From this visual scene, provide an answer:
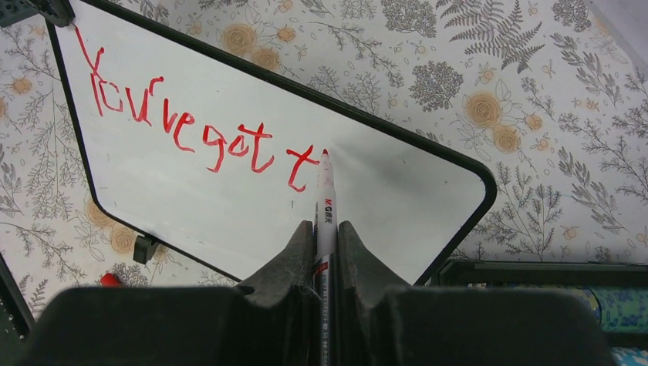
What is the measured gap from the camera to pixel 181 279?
0.346 meters

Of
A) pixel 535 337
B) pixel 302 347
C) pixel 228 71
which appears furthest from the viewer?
pixel 228 71

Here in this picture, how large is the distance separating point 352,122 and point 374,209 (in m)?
0.061

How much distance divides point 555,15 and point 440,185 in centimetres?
34.5

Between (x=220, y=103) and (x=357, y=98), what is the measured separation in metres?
0.197

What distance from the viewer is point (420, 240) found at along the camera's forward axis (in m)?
0.219

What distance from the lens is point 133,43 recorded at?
20.7 cm

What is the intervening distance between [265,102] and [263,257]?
0.143 meters

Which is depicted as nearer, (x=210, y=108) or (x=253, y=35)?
(x=210, y=108)

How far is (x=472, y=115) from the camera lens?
369 millimetres

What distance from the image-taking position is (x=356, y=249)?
10.6 cm

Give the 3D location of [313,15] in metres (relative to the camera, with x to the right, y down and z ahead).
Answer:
(-0.012, -0.195, 0.389)

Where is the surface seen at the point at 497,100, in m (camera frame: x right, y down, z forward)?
(0.194, -0.093, 0.371)

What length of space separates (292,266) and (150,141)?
20.7cm

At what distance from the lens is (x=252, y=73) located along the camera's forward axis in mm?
192

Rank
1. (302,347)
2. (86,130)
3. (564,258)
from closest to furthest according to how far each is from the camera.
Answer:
(302,347), (86,130), (564,258)

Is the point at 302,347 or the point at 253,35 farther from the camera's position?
the point at 253,35

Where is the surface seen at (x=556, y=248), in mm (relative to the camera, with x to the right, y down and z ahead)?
(246, 69, 346)

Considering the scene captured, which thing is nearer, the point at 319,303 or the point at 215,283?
the point at 319,303

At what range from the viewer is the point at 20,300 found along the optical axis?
0.345m

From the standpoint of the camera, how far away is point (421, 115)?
0.369 metres

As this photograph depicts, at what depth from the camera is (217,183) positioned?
253mm

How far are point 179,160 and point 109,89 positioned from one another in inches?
2.63
